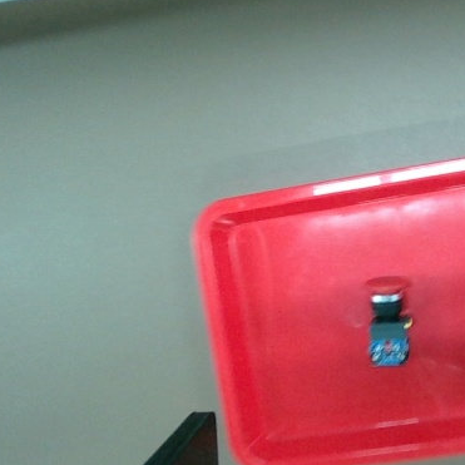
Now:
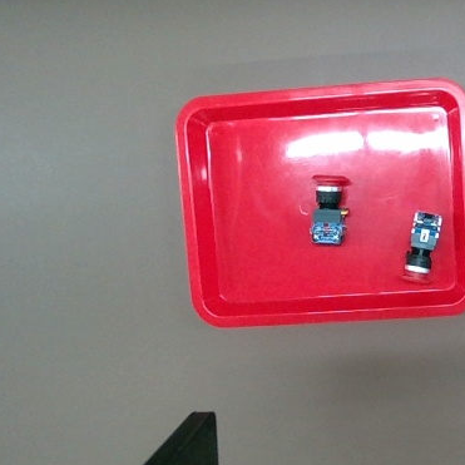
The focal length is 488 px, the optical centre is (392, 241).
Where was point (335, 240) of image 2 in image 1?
[400, 359]
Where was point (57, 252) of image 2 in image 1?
[63, 396]
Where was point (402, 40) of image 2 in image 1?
[458, 106]
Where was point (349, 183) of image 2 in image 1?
[409, 285]
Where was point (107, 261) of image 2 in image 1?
[123, 402]
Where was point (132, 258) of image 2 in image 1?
[153, 397]
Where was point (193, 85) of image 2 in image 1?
[211, 184]
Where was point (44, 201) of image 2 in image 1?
[45, 336]
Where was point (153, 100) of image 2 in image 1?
[165, 206]
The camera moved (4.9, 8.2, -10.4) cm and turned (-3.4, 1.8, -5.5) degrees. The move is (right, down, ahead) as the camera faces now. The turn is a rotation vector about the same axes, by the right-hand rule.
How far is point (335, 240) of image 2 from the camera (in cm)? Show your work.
In image 1: (400, 359)
Lens distortion: small
Without the rotation = (400, 359) rotated by (3.4, -1.8, 5.5) degrees = (375, 328)
Disparity in y = 328 − 240 = 88 px
Pixels from centre = 328 − 241 = 87 px
Depth = (focal length × move down − pixels from centre × move ahead) ÷ disparity = (488 × 8.2 − 87 × (-10.4)) ÷ 88 = (4001.6 − (-904.8)) ÷ 88 = 4906.4 ÷ 88 = 55.8 cm
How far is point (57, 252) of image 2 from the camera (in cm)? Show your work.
In image 1: (63, 396)
Lens distortion: too large to triangulate
Depth ≈ 59.0 cm
